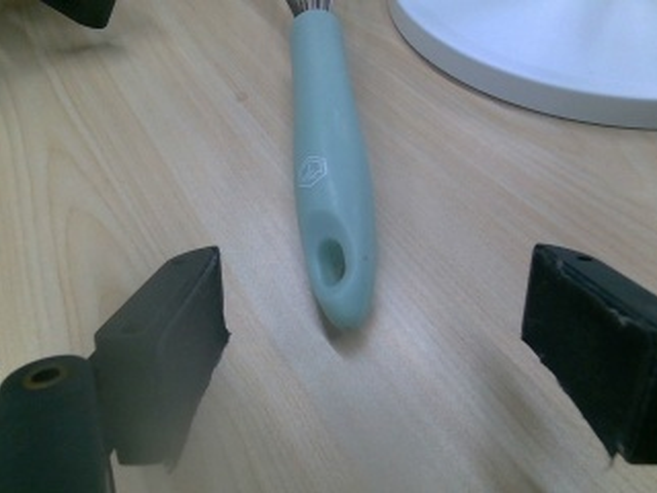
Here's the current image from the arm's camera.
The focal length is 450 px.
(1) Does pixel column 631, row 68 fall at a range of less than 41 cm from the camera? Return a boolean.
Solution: true
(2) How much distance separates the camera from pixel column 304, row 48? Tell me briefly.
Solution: About 17 cm.
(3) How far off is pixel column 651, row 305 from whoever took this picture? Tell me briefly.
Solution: Approximately 7 cm.
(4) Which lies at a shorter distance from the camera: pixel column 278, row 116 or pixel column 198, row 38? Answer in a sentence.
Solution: Pixel column 278, row 116 sits closer.
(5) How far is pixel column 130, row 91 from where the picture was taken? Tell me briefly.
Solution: About 21 cm.
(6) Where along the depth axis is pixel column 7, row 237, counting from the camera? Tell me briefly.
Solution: Somewhere near 16 cm.
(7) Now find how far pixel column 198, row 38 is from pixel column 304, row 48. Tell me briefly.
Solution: Straight line: 9 cm.
